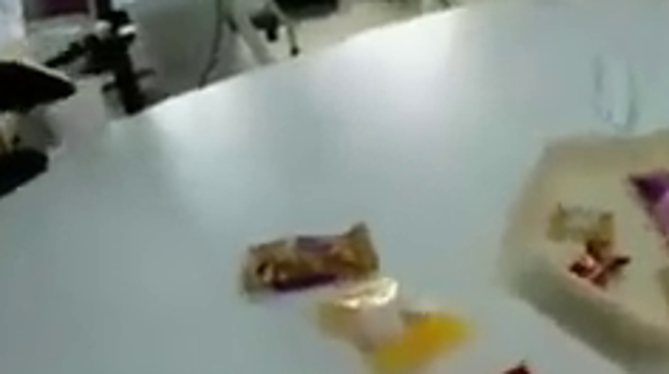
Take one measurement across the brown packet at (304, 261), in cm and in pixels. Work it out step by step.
Real size ≈ 8.4 cm
Opposite edges: (243, 271), (374, 251)
Size in pixels = √((374 − 243)² + (271 − 251)²) = 133 px
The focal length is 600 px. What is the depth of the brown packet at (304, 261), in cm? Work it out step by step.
Distance = focal length × real size ÷ size in pixels = 600 × 8.4 ÷ 133 = 37.9 cm
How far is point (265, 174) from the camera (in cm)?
52.3
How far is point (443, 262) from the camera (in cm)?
37.3
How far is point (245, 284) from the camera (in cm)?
37.2
